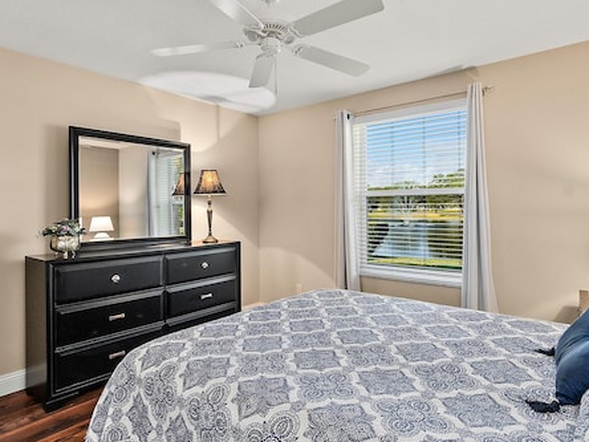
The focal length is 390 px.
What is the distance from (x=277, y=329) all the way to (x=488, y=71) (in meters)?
2.67

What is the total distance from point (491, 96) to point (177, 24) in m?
2.44

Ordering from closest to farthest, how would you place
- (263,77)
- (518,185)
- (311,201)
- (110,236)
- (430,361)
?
(430,361) → (263,77) → (518,185) → (110,236) → (311,201)

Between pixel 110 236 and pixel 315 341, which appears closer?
pixel 315 341

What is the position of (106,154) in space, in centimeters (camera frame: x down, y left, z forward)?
(-58, 162, 350)

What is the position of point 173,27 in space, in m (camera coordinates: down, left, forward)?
(-1.25, 0.77, 2.53)

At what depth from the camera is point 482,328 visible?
1.96 meters

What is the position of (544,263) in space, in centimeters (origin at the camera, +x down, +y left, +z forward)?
(32, -192, 285)

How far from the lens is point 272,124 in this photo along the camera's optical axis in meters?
4.71

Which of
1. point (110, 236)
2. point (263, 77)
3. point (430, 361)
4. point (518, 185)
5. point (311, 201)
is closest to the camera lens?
point (430, 361)

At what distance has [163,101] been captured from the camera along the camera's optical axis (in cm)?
391

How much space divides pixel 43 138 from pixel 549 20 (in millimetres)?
3729

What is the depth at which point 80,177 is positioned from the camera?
3.33 meters

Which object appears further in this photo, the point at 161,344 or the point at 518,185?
the point at 518,185

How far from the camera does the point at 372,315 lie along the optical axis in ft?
7.35

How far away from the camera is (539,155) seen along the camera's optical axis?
285 cm

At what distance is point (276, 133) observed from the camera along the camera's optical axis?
466 centimetres

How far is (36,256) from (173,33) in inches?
75.4

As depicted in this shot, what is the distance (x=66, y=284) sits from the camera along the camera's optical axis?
9.23 ft

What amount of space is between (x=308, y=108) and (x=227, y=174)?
1192 mm

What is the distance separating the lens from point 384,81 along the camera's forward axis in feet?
11.6

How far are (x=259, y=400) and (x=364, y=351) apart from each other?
58 cm

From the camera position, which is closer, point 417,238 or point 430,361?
point 430,361
